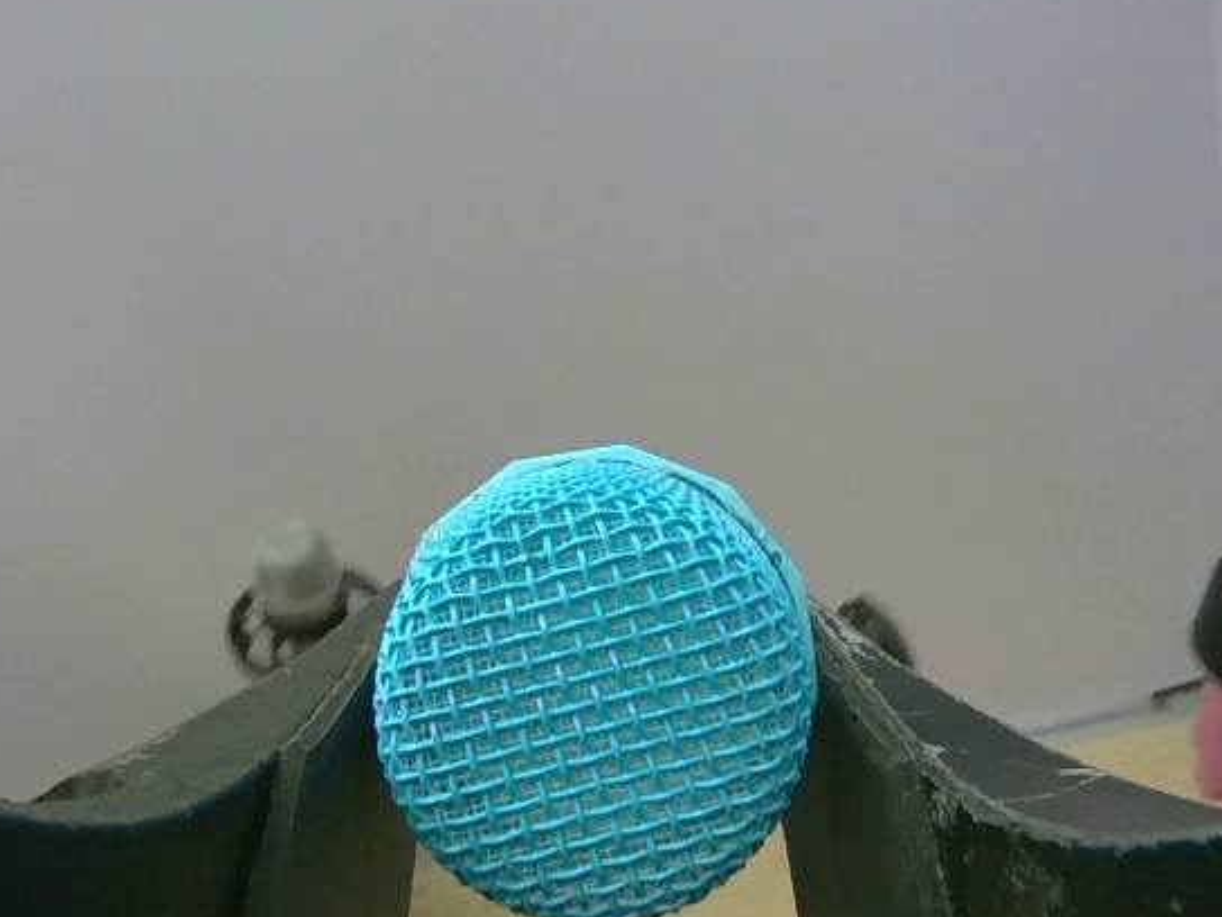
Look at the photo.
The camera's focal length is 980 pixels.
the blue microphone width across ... 1.7 inches
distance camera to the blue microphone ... 3.8 inches
